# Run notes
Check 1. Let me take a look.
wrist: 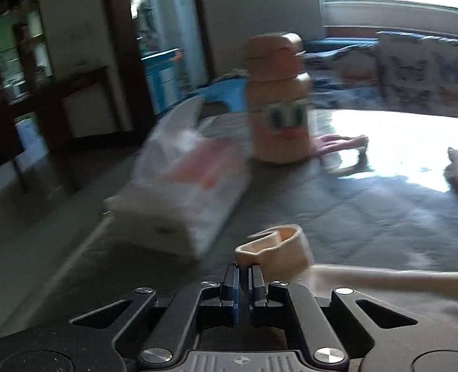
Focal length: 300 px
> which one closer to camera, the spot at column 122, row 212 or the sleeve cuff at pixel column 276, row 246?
The sleeve cuff at pixel column 276, row 246
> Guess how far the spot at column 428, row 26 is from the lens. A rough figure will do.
176 centimetres
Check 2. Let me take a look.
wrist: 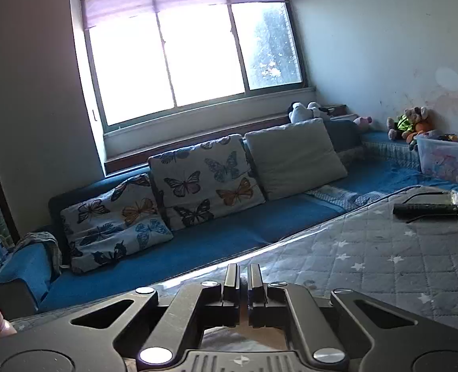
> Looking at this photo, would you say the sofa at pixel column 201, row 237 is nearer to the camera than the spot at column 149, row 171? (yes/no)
Yes
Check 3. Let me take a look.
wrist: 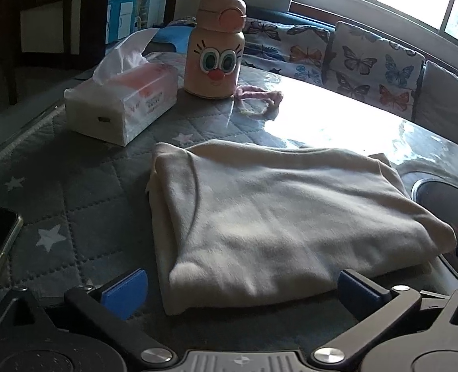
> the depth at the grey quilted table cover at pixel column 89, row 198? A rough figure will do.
24 centimetres
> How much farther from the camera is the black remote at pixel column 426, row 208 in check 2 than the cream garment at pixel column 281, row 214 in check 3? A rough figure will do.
33 centimetres
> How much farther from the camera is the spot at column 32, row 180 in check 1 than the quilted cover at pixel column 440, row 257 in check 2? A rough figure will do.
223 centimetres
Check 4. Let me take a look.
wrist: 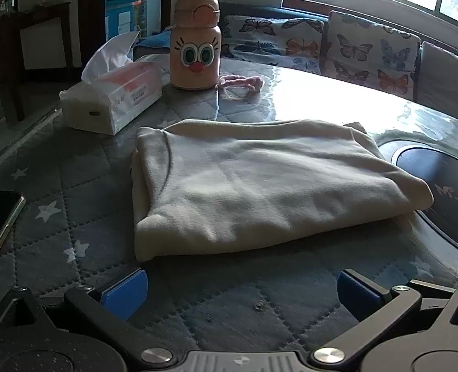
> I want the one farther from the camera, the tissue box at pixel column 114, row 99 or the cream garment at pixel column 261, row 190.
The tissue box
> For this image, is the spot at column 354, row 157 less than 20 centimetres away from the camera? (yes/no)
No
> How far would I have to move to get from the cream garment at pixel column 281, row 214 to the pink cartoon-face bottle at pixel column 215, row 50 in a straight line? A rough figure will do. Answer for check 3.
26 centimetres
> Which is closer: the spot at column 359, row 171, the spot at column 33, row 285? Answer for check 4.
The spot at column 33, row 285
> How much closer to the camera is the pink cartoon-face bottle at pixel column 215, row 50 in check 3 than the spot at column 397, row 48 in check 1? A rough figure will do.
98 centimetres
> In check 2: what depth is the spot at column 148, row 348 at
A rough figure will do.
6 centimetres
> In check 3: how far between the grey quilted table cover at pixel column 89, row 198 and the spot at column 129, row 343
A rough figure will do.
20 centimetres
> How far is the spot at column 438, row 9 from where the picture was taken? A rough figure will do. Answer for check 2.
122 centimetres
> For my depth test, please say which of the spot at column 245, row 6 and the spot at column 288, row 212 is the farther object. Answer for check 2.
The spot at column 245, row 6
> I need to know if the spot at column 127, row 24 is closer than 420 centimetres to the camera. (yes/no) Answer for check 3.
Yes
